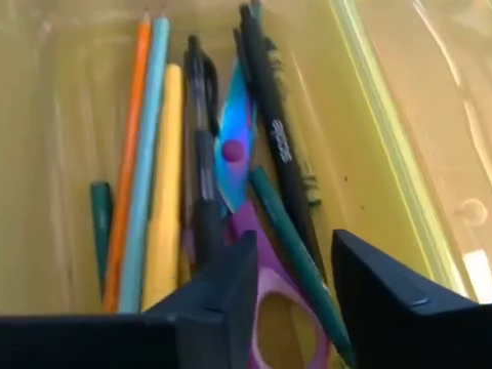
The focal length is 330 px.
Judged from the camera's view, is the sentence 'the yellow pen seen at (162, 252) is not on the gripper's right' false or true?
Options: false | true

true

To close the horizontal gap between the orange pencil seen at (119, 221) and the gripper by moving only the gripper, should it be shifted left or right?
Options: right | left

left

